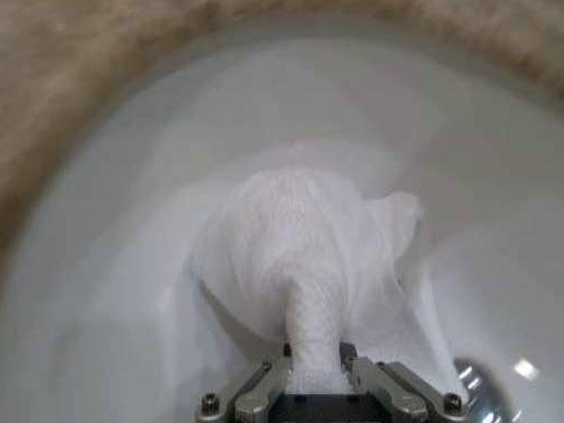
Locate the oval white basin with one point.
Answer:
(87, 331)

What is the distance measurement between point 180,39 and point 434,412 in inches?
6.79

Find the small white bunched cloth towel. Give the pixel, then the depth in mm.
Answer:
(302, 247), 191 mm

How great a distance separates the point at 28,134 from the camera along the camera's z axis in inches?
6.05

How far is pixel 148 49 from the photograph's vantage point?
0.183m

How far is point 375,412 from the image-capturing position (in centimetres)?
13.2

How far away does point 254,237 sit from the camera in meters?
0.203

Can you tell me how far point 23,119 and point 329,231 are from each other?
14.5 centimetres

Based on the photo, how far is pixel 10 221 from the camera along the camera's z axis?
152 mm

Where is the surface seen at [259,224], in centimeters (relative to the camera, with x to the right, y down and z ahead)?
(-1.3, 0.6, 20.4)

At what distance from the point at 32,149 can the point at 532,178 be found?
0.289 meters

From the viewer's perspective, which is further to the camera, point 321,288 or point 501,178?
point 501,178

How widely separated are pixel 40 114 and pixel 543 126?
0.911 feet

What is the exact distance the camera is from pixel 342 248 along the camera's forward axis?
20.5 cm

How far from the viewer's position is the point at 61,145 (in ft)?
0.552

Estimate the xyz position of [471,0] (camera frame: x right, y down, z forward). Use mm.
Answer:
(102, -85, 193)

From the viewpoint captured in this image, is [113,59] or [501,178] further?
[501,178]

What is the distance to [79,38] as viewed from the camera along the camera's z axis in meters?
0.165
